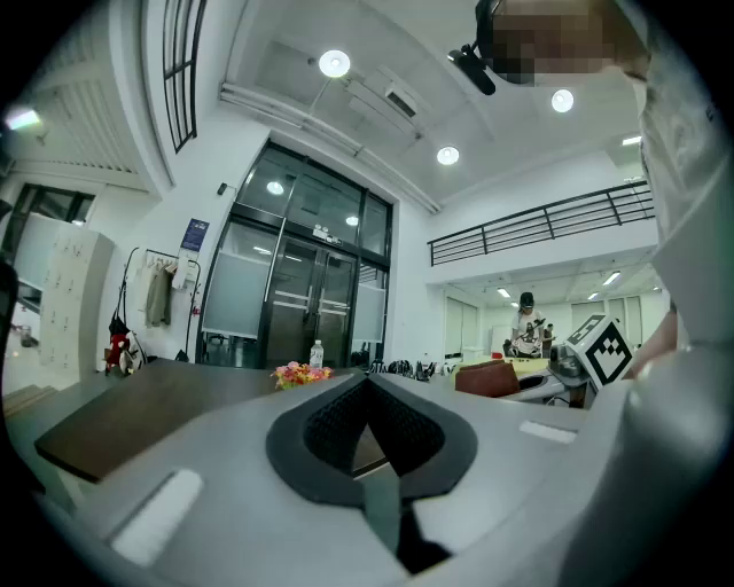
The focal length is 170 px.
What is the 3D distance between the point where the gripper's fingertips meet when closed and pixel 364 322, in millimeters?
3636

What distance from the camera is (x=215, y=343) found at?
206.3 centimetres

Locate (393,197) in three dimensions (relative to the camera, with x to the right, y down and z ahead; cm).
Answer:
(71.7, -250.3, 438.7)

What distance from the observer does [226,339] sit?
2.171 metres

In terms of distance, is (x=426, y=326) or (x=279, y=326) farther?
(x=426, y=326)

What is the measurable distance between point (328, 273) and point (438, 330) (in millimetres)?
3513

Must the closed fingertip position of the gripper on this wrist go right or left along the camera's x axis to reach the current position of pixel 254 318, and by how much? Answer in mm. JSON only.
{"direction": "left", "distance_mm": 1792}

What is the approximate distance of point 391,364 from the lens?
3228 mm

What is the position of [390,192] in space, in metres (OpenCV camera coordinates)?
(0.608, -2.596, 4.249)

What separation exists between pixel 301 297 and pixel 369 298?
1.526m

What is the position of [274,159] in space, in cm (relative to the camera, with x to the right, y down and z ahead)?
(-193.9, -270.8, 287.1)

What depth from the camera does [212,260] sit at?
2.100 meters

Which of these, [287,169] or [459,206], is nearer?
[287,169]

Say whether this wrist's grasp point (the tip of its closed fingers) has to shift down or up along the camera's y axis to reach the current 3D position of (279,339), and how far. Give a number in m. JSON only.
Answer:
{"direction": "down", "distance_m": 0.782}

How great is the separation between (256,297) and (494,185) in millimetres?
6011

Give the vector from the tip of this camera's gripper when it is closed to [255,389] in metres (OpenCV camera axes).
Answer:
(-0.461, 0.351, 0.461)

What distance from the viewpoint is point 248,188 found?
8.354 ft

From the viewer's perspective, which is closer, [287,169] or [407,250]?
[287,169]

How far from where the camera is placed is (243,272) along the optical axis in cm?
241.9

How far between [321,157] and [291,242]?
7.078 feet

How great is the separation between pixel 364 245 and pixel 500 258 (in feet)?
10.182

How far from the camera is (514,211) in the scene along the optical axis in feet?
10.184

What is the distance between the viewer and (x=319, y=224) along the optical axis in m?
3.354

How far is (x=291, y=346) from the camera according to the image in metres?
2.733

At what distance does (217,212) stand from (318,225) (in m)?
1.765
